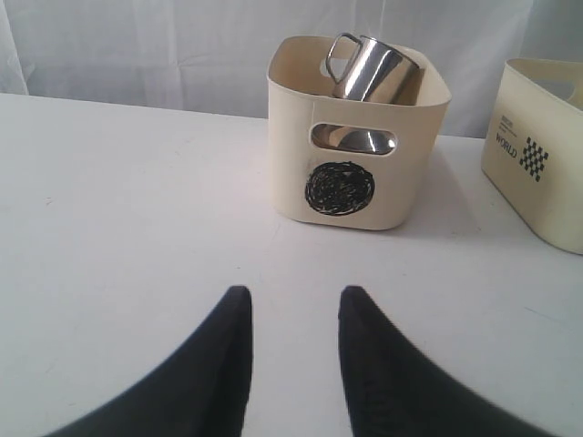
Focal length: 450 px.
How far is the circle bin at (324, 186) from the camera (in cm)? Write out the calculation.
Actual span ≈ 15.5 cm
Opposite edges: (269, 124), (433, 143)
Apparent span = sqrt((433 - 269)^2 + (143 - 124)^2) = 165 px
Distance = focal length * actual span / apparent span = 450 * 15.5 / 165 = 42.3 cm
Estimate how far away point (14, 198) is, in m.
0.472
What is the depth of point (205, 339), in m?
0.088
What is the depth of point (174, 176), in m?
0.543
